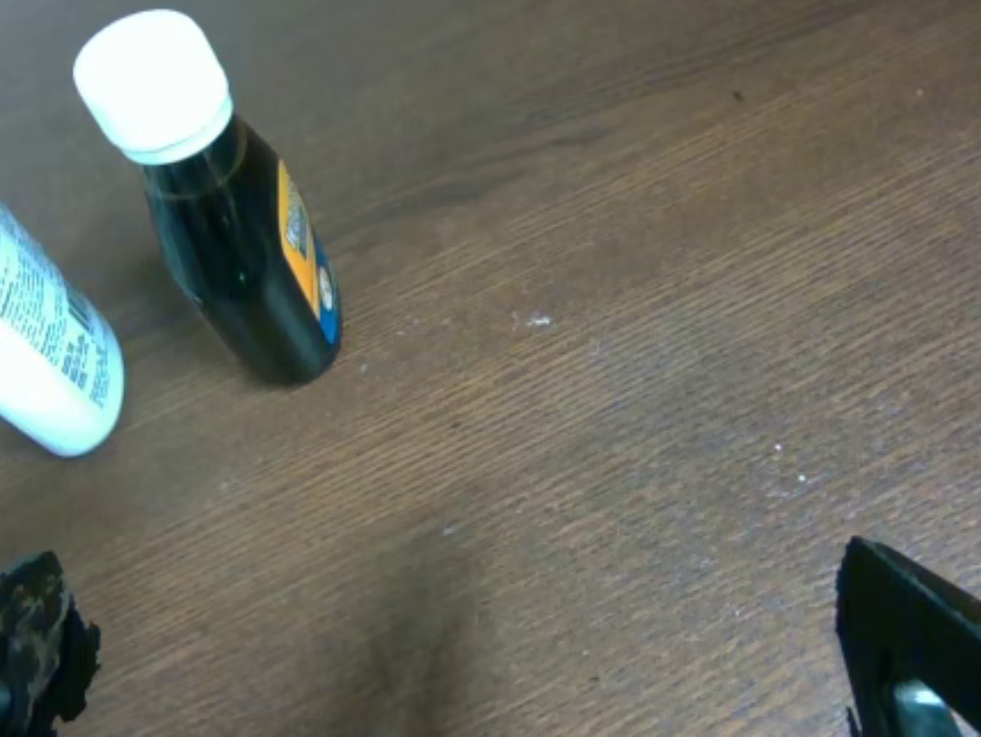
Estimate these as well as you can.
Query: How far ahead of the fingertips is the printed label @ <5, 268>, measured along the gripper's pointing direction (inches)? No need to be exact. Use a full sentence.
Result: The printed label @ <5, 268> lies ahead of the gripper tips, along the gripper axis, by 4 in.
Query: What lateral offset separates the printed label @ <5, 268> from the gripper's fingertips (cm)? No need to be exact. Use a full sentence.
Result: The side-to-side move that centers the gripper on the printed label @ <5, 268> is 11 cm left.
